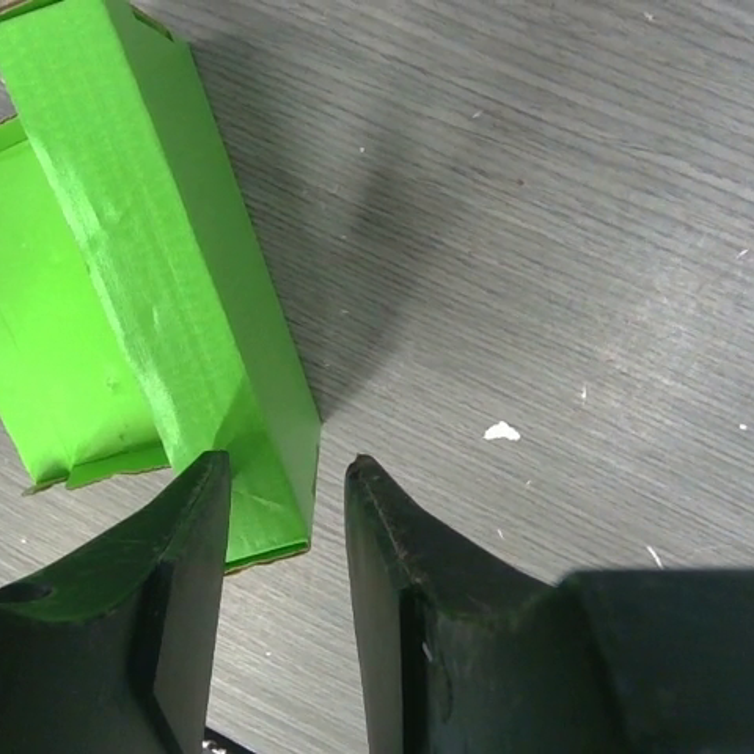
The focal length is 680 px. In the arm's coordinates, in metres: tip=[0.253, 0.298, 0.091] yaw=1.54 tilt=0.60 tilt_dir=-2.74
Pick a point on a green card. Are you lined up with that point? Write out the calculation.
Green card: pixel (76, 215)
Going straight down, the gripper lands at: (282, 467)
Offset right in the picture ≈ -0.041 m
Offset up in the picture ≈ 0.054 m
Picture right, in the arm's axes = (cos(yaw), sin(yaw)) = (cos(1.54), sin(1.54)) = (0.031, 1.000)
Picture up, in the arm's axes = (-sin(yaw), cos(yaw)) = (-1.000, 0.031)
Move = offset right · picture right + offset up · picture up = -0.041 · (0.031, 1.000) + 0.054 · (-1.000, 0.031) = (-0.055, -0.039) m
Goal = tip + move = (0.253, 0.298) + (-0.055, -0.039) = (0.198, 0.259) m
Length of the move = √((-0.055)² + (-0.039)²) = 0.067 m
Lined up (within 0.02 m)? 0.067 ≥ 0.02, so no
